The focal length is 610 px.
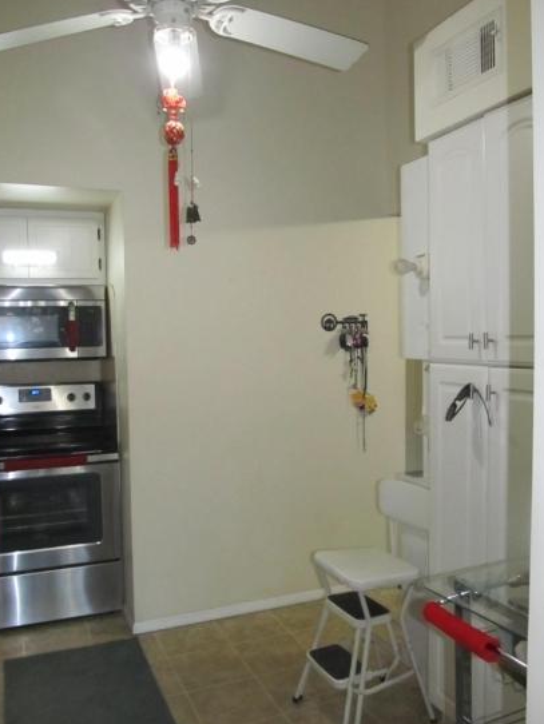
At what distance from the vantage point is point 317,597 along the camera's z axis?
11.2 ft

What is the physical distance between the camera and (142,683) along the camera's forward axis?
260 centimetres

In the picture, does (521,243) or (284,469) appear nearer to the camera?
(521,243)

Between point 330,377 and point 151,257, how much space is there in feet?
3.82

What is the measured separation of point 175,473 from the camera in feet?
10.1

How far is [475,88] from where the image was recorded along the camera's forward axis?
1.96m

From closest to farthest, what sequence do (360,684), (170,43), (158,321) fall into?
1. (170,43)
2. (360,684)
3. (158,321)

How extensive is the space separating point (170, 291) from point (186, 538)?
1.26 meters

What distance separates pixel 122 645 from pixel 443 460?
1817 mm

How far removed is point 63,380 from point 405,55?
107 inches

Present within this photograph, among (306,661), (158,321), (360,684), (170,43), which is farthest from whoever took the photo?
(158,321)

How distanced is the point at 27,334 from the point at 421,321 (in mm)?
2186

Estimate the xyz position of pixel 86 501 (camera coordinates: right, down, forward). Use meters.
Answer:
(-0.98, 0.74, 3.21)

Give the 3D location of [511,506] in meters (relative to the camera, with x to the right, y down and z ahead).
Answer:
(0.75, 0.45, 1.93)

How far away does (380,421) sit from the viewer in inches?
138

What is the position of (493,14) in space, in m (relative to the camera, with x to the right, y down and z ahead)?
(0.67, -1.05, 1.88)

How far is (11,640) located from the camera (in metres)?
2.97

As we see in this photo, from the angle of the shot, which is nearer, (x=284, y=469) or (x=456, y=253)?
(x=456, y=253)

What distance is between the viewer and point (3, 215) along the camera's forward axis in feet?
10.7

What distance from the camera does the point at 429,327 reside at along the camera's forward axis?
2.28 metres

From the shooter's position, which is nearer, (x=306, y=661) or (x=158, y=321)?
(x=306, y=661)

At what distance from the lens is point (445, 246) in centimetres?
216

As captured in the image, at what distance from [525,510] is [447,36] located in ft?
5.16
